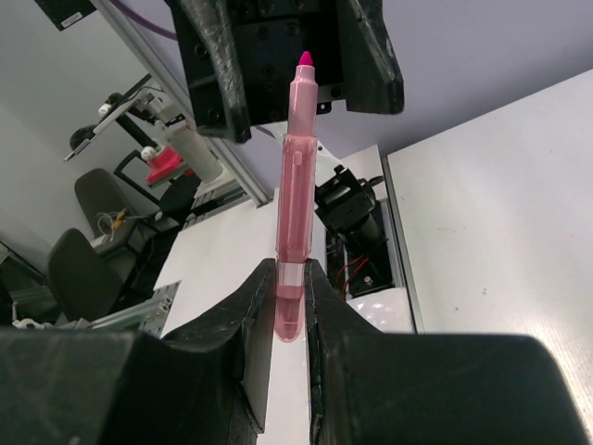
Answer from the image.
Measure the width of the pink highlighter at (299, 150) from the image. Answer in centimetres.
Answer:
1.2 cm
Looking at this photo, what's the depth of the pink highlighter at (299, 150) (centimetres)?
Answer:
13.0 cm
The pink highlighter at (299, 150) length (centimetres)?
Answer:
11.6 cm
